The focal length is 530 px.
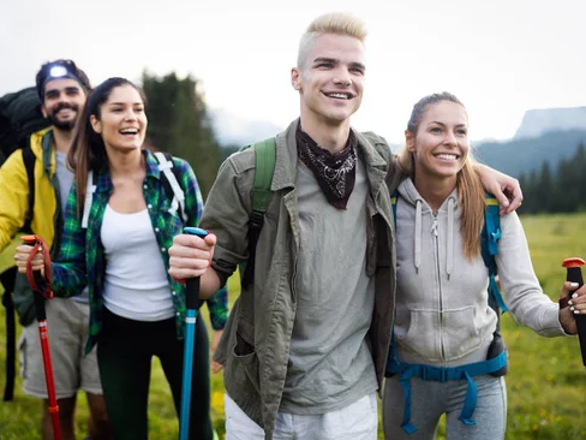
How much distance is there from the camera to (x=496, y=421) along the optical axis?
11.5 feet

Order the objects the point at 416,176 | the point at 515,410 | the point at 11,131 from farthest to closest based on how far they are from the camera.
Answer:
the point at 515,410
the point at 11,131
the point at 416,176

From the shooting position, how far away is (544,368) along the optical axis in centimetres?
912

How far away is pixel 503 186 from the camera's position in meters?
3.62

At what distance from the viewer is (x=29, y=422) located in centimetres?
658

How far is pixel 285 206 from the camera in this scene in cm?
297

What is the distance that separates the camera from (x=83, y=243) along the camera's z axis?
13.8 feet

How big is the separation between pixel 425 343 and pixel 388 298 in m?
0.49

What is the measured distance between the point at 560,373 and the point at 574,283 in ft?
22.3

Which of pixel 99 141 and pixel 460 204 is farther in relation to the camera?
pixel 99 141

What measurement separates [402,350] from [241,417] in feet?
3.80

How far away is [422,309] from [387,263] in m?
0.46

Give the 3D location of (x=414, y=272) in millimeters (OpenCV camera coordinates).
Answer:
(792, 340, 3453)

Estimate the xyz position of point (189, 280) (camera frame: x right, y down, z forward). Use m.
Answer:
(-0.57, 0.33, 2.87)

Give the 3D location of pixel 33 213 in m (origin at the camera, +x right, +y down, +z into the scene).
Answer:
(-2.39, -0.06, 4.78)

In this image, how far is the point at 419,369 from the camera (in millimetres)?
3549

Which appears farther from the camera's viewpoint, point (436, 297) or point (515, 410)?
point (515, 410)

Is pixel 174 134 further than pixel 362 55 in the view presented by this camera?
Yes

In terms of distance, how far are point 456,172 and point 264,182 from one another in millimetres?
1373

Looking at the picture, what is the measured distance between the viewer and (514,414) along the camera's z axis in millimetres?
7114

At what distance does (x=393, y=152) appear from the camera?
3.81 meters

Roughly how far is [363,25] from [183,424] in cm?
258

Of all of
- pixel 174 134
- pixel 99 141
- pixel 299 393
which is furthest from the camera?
pixel 174 134
